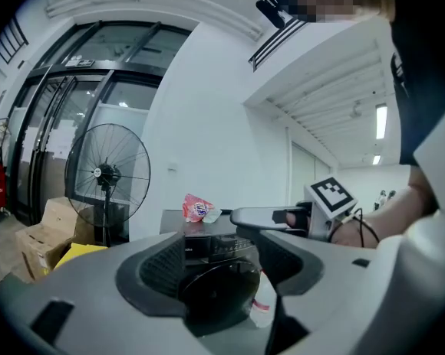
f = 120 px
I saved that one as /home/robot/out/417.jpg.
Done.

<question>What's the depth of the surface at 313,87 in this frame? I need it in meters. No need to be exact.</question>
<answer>1.2m</answer>
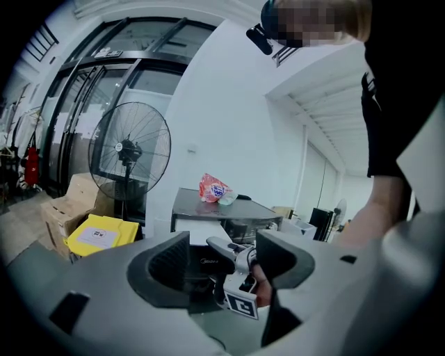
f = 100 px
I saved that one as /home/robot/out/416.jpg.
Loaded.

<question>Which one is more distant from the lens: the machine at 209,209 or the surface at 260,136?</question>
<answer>The surface at 260,136</answer>
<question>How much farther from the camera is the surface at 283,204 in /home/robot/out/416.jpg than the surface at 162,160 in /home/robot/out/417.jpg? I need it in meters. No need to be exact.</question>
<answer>0.6m</answer>
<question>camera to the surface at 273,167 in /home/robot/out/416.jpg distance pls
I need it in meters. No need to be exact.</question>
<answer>1.5m</answer>
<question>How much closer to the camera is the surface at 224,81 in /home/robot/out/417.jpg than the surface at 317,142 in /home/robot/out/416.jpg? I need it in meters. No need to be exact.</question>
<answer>0.6m</answer>
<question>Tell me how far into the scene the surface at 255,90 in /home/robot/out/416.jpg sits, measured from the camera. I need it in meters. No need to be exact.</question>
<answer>1.3m</answer>
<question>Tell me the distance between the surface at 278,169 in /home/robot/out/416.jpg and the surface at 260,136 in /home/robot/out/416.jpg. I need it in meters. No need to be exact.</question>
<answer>0.6m</answer>
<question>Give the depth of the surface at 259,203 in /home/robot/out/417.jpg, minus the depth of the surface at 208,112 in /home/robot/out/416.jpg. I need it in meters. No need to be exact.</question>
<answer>0.6m</answer>
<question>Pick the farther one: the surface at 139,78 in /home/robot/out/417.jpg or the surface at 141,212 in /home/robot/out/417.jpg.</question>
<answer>The surface at 139,78 in /home/robot/out/417.jpg</answer>
